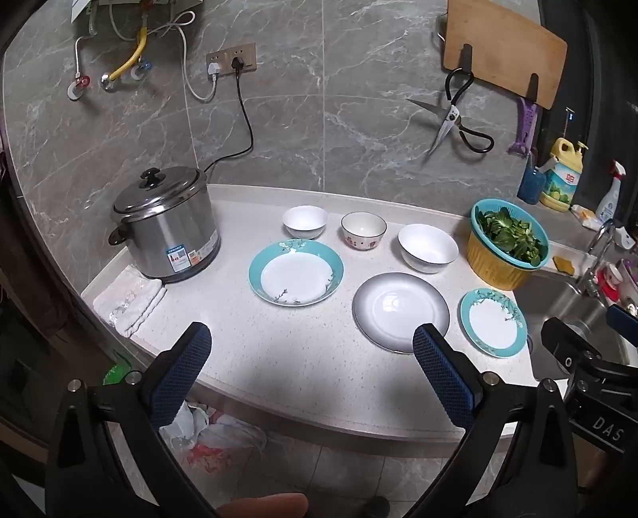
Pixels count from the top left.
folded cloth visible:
yes
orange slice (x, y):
orange slice not found
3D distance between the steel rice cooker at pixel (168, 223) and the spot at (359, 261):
453 mm
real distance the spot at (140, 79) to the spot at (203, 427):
1422 mm
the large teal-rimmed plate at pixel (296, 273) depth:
574 mm
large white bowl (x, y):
(428, 247)
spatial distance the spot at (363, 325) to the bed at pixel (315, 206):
no bed in view
